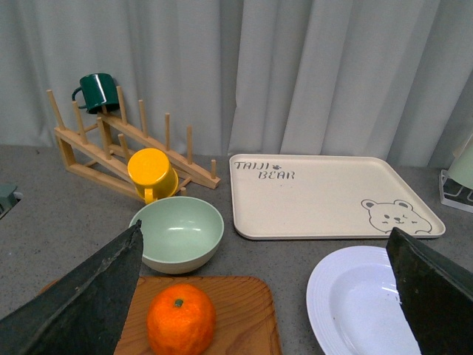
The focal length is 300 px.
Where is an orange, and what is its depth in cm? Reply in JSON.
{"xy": [181, 317], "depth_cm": 29.2}
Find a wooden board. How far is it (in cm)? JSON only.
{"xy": [242, 299], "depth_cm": 38.8}
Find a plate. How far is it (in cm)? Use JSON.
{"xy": [357, 317], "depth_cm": 38.2}
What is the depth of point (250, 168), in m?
0.687
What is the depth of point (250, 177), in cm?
65.7
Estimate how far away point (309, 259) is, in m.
0.471
